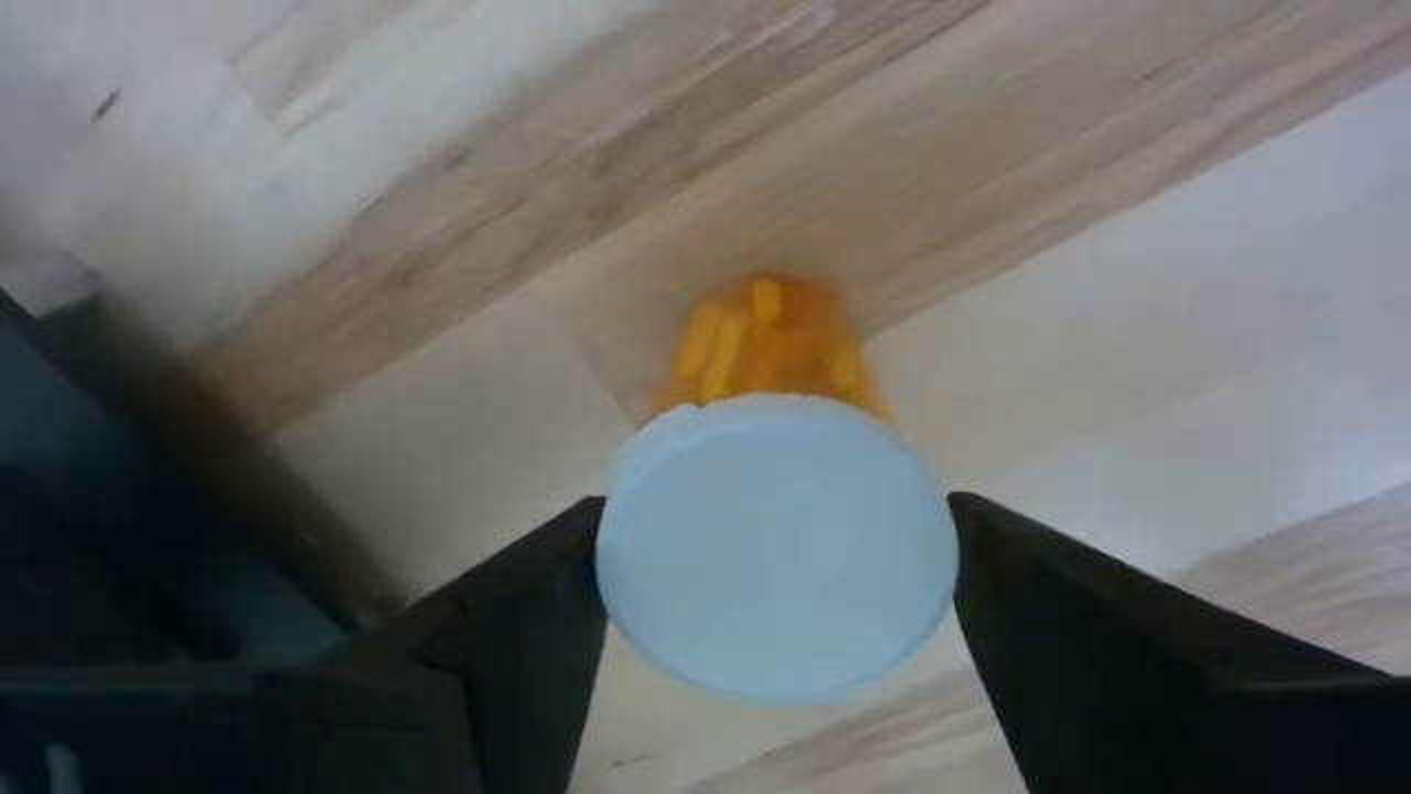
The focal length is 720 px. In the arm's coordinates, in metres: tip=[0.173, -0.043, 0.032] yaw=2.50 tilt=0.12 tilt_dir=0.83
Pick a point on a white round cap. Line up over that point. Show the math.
White round cap: pixel (777, 537)
Spot straight below the gripper: (778, 528)
Gap right in the picture: about -0.002 m
Gap up in the picture: about 0.014 m
Picture right, in the arm's axes = (cos(yaw), sin(yaw)) = (cos(2.50), sin(2.50)) = (-0.801, 0.598)
Picture up, in the arm's axes = (-sin(yaw), cos(yaw)) = (-0.598, -0.801)
Move = gap right * picture right + gap up * picture up = -0.002 * (-0.801, 0.598) + 0.014 * (-0.598, -0.801) = (-0.007, -0.012) m
Target = tip + move = (0.173, -0.043) + (-0.007, -0.012) = (0.166, -0.055) m
Length of the move = sqrt((-0.007)^2 + (-0.012)^2) = 0.014 m
Lined up before moving (within 0.02 m)? 0.014 < 0.02, so yes
